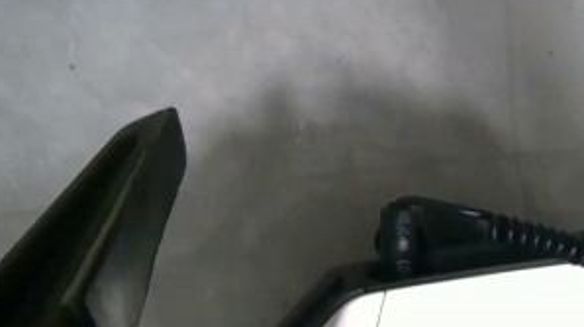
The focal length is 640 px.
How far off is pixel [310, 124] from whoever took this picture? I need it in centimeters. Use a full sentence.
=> Pixel [310, 124] is at a depth of 62.5 cm.
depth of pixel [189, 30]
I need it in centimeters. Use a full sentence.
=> Pixel [189, 30] is at a depth of 60.0 cm.
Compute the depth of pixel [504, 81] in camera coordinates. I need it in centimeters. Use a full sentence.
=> Pixel [504, 81] has a depth from the camera of 61.9 cm.
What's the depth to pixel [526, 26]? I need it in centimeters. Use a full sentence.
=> In this image, the depth of pixel [526, 26] is roughly 60.5 cm.
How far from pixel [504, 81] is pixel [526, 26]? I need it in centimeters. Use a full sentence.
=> The real-world distance between pixel [526, 26] and pixel [504, 81] is approximately 5.8 cm.
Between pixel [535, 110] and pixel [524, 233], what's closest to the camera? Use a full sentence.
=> Checking pixel [535, 110] against pixel [524, 233], the one with less depth is pixel [524, 233].
